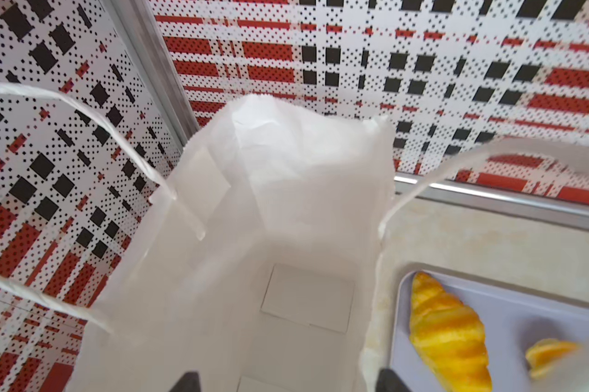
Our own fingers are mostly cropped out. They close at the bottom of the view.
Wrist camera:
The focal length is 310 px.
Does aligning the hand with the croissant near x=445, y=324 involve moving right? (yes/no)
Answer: Yes
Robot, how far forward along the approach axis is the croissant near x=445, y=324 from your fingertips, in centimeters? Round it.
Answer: 18 centimeters
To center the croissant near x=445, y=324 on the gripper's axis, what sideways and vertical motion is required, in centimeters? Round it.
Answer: Right: 17 centimeters, down: 16 centimeters
